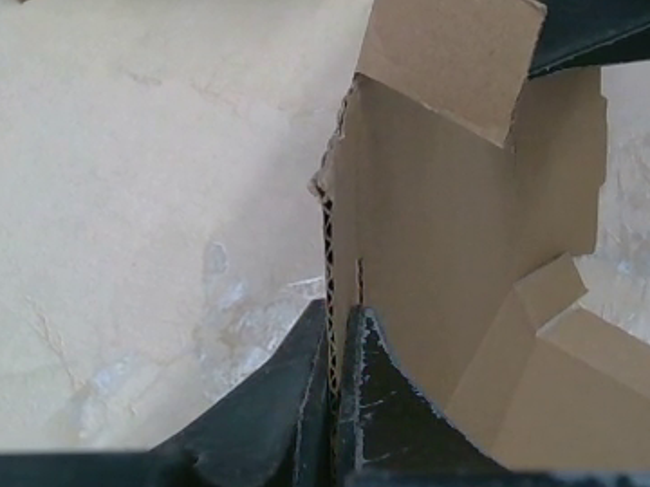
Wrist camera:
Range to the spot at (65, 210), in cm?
41.7 cm
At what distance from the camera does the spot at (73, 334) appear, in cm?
38.3 cm
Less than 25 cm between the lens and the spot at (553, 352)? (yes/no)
No
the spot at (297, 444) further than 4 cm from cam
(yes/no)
Yes
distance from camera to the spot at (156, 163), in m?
0.426 m
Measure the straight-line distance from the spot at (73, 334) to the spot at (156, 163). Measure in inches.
4.3 in
